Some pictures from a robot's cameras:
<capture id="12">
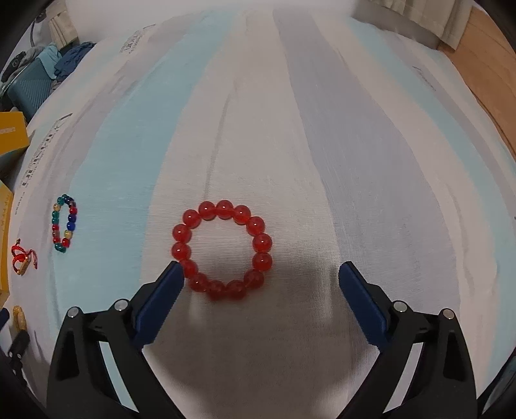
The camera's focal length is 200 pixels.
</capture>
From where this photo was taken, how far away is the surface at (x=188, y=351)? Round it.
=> approximately 4 inches
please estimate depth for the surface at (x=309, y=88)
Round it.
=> approximately 10 inches
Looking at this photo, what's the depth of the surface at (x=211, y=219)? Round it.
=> approximately 6 inches
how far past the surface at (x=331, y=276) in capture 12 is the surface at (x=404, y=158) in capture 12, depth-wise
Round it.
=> approximately 2 inches
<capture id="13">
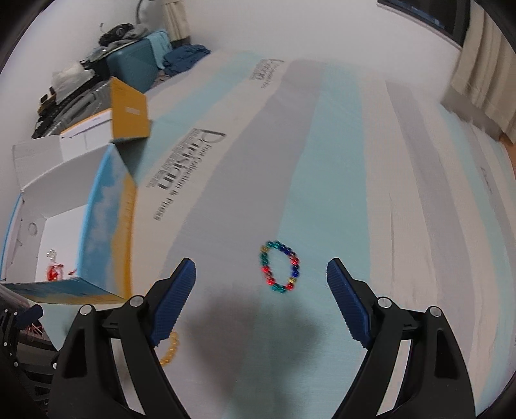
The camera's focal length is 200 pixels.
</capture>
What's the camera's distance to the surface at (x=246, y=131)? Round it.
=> approximately 18 inches
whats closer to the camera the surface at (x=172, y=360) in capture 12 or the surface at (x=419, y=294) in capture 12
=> the surface at (x=172, y=360) in capture 12
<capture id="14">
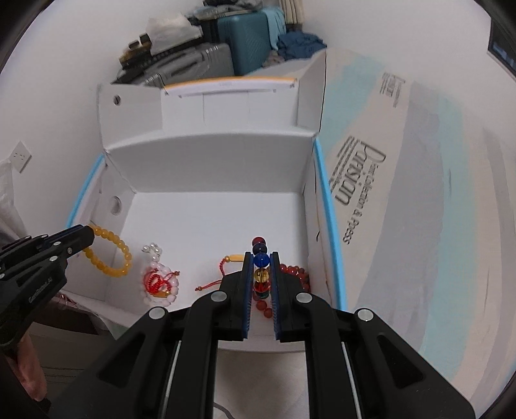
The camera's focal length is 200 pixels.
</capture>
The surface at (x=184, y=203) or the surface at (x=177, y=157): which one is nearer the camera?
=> the surface at (x=177, y=157)
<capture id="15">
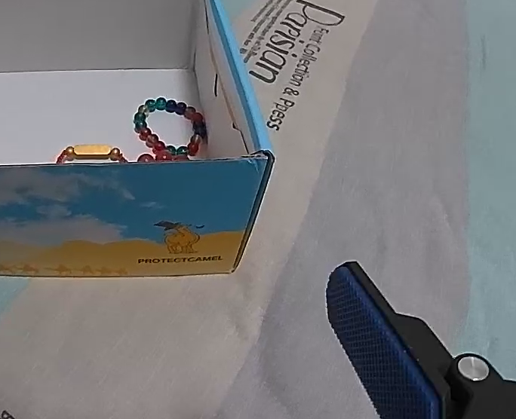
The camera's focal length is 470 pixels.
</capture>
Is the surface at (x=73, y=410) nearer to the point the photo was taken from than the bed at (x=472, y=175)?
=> yep
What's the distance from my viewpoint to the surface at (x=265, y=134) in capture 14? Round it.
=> approximately 9 inches
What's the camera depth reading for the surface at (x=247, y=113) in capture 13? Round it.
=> approximately 20 inches
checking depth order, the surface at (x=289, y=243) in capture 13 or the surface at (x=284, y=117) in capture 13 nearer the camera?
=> the surface at (x=289, y=243) in capture 13
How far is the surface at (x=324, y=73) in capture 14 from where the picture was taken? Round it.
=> approximately 8 inches
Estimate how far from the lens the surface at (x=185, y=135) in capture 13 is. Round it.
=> approximately 18 inches
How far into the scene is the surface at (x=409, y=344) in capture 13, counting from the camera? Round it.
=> approximately 7 inches
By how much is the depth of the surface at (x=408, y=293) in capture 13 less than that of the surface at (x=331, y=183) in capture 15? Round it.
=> 6 inches
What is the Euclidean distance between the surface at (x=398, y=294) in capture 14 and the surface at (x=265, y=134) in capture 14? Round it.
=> approximately 12 inches
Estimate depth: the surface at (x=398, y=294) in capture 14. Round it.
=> approximately 9 inches
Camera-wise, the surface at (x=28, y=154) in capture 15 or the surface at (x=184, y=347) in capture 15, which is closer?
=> the surface at (x=184, y=347) in capture 15
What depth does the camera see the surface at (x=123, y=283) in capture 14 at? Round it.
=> approximately 10 inches
